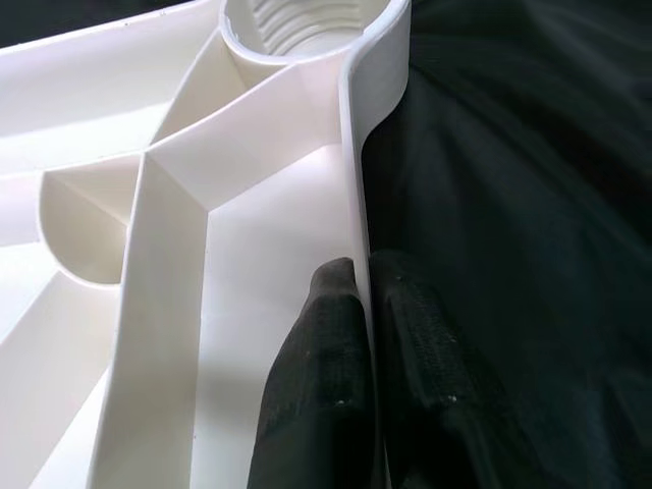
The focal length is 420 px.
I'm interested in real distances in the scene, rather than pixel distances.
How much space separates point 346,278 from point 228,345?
0.06 m

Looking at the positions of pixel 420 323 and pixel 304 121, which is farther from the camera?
pixel 304 121

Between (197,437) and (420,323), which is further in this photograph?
(197,437)

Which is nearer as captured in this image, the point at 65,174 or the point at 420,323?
the point at 420,323

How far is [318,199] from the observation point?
140 millimetres

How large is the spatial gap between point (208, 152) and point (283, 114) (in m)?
0.03

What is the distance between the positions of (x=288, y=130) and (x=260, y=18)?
6.1cm

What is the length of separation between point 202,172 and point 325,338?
0.324ft

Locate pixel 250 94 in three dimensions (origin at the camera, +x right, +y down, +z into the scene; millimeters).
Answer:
(-24, -44, 122)

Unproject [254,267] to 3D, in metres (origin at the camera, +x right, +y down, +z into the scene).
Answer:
(-0.025, 0.008, 0.137)

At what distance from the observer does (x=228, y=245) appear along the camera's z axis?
0.473 feet

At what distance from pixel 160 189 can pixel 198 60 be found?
0.172ft

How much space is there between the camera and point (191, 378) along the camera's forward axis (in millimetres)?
120

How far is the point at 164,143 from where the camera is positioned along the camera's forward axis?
5.14 inches

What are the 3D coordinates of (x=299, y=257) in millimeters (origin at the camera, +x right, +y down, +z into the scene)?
(-10, 4, 134)

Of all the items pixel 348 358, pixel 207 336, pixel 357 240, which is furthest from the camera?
pixel 207 336

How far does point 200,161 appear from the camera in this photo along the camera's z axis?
5.46 inches

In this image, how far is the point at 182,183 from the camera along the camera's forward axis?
144 mm

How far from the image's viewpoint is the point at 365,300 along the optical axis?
0.08 meters

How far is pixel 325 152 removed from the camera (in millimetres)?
144

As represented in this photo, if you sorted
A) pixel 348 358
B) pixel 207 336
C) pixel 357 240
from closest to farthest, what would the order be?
pixel 348 358, pixel 357 240, pixel 207 336

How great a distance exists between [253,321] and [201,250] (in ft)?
0.12

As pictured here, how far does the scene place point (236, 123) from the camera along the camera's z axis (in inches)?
5.12
